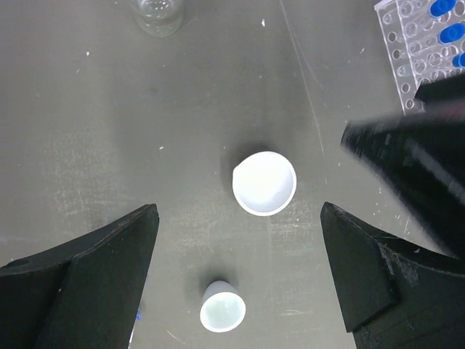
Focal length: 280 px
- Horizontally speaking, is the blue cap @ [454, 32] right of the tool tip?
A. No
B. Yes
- B
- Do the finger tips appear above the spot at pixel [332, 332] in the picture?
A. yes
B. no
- A
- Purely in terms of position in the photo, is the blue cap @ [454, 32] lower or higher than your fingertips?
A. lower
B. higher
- B
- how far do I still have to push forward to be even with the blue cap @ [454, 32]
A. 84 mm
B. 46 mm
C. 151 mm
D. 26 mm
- C
